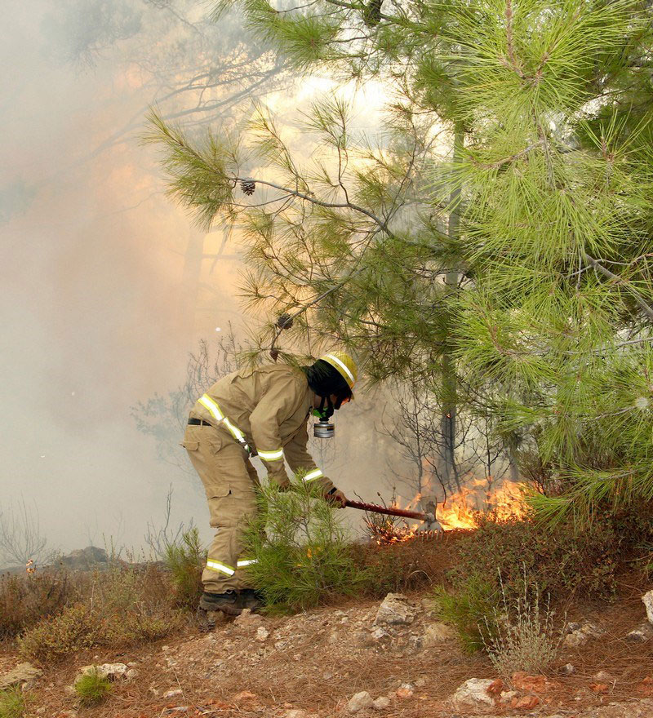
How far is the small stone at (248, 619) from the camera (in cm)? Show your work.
Opposite edges: (237, 616), (260, 625)
Real size ≈ 13.6 cm
Size in pixels = √((260 - 237)² + (625 - 616)²) = 25 px
Focal length ≈ 740 px
Depth = focal length · real size / size in pixels = 740 · 13.6 / 25 = 402.6 cm
